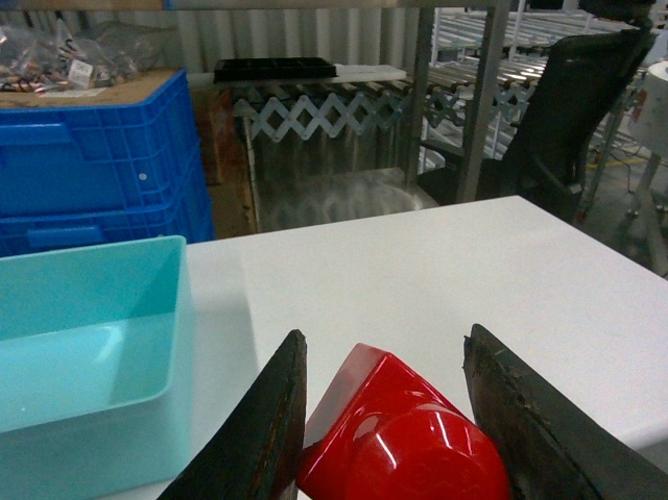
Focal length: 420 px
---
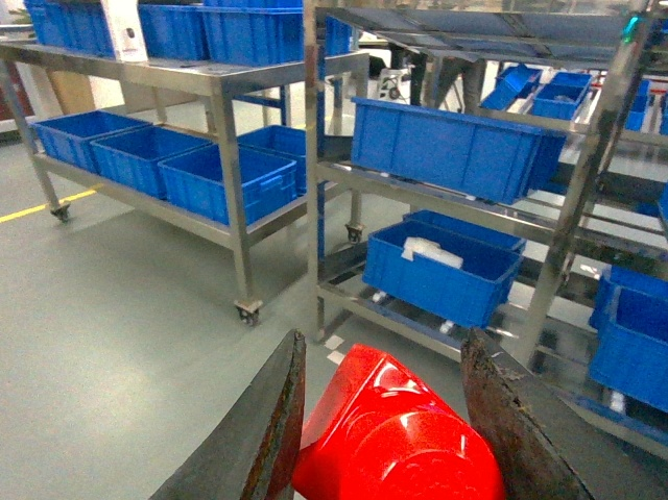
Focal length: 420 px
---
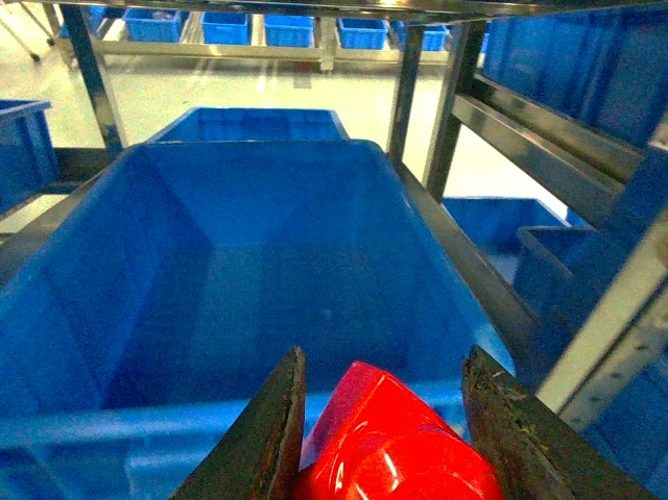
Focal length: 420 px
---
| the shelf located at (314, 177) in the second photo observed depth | 116.8 centimeters |
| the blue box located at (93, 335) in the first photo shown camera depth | 47.6 centimeters |
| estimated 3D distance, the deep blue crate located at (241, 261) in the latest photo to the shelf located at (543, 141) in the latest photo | 47.3 centimeters |
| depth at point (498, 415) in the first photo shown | 8.0 centimeters |
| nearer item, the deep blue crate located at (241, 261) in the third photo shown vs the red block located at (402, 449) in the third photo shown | the red block |
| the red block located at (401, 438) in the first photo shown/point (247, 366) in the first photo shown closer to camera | the red block located at (401, 438) in the first photo shown |
